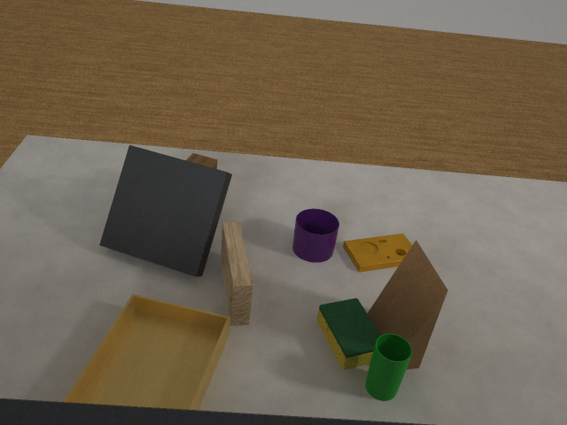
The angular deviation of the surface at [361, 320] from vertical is 90 degrees.
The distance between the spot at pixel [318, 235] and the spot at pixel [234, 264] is 16 cm.
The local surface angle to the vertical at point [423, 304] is 18 degrees.
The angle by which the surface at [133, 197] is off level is 52 degrees.
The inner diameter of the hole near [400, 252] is 2 cm.
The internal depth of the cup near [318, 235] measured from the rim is 5 cm.
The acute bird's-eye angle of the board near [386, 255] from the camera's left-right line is 18 degrees.
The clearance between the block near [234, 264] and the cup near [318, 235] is 9 cm.
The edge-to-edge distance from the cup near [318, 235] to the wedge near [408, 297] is 13 cm.
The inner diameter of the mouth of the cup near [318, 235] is 7 cm.
